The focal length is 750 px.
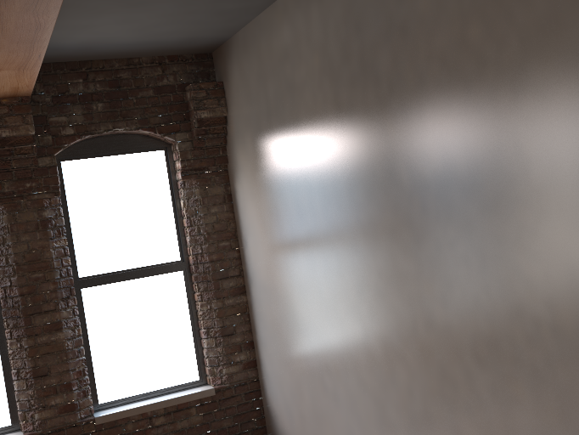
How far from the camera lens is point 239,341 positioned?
624 cm

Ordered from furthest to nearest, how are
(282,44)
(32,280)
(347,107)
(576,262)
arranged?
(32,280) > (282,44) > (347,107) > (576,262)

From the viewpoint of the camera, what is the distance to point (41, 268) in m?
5.67

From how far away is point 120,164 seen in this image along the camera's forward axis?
611 cm

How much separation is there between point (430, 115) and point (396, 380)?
151cm

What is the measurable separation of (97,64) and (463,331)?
3.73 metres

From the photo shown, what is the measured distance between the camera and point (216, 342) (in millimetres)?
6196

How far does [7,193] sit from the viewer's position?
18.4ft

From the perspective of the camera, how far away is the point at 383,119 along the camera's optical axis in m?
3.79

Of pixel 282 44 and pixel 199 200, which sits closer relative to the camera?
pixel 282 44

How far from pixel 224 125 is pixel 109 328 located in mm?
1868

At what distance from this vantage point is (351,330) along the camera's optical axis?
4500 mm

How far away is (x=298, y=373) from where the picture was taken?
543cm

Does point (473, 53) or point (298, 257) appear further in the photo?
point (298, 257)

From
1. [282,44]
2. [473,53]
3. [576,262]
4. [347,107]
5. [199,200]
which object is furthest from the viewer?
[199,200]

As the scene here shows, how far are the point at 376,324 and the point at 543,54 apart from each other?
77.4 inches

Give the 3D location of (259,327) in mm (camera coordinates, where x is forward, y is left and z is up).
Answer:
(6095, 243, -889)

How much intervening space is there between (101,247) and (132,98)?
1203 mm

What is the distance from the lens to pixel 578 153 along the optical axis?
259 cm

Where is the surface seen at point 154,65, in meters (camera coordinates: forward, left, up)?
(6.00, 1.07, 1.20)

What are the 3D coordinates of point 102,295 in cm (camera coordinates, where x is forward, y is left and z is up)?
(600, 148, -61)

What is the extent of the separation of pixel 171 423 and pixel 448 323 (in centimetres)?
322
